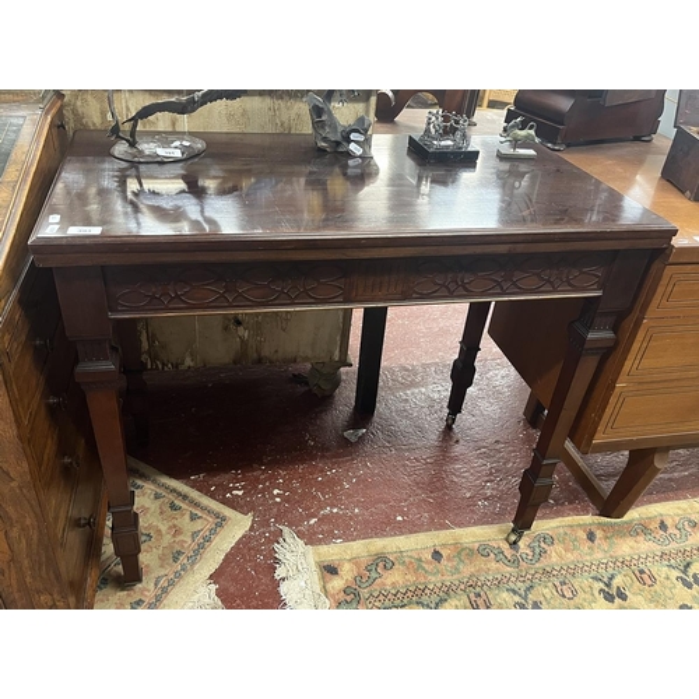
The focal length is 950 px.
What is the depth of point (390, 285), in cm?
144.1
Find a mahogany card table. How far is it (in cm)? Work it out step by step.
Location: (337, 259)
Edge pixels: (35, 259), (667, 242)
Size in pixels = sqrt((667 - 35)^2 + (259 - 242)^2) = 632 px
Actual size: about 95.9 cm
Distance from the camera = focal length * actual size / size in pixels = 950 * 95.9 / 632 = 144.2 cm
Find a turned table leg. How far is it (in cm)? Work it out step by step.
Location: (102, 401)
Edge pixels: (77, 267), (133, 583)
Size in pixels = sqrt((133 - 77)^2 + (583 - 267)^2) = 321 px
Actual size: about 47.6 cm
Distance from the camera = focal length * actual size / size in pixels = 950 * 47.6 / 321 = 140.9 cm
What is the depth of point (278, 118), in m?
1.81
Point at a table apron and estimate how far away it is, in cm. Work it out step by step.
Location: (350, 284)
Edge pixels: (106, 292), (610, 267)
Size in pixels = sqrt((610 - 106)^2 + (292 - 267)^2) = 505 px
Actual size: about 75.7 cm
Distance from the camera = focal length * actual size / size in pixels = 950 * 75.7 / 505 = 142.4 cm
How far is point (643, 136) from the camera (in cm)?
202.6
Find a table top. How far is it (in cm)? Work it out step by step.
Location: (326, 203)
Edge pixels: (46, 203), (673, 225)
Size in pixels = sqrt((673 - 46)^2 + (225 - 203)^2) = 627 px
Actual size: about 95.4 cm
Distance from the camera = focal length * actual size / size in pixels = 950 * 95.4 / 627 = 144.5 cm
